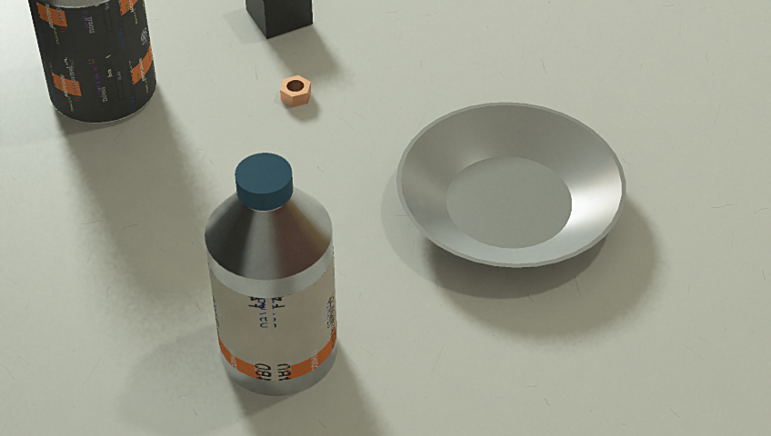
The nut measures 21 millimeters across.
The plate measures 145 millimeters across.
The estimated width of the bottle is 68 millimeters.
The real-world distance between the nut seen at (295, 85) and the plate seen at (511, 184) is approximately 173 millimeters.
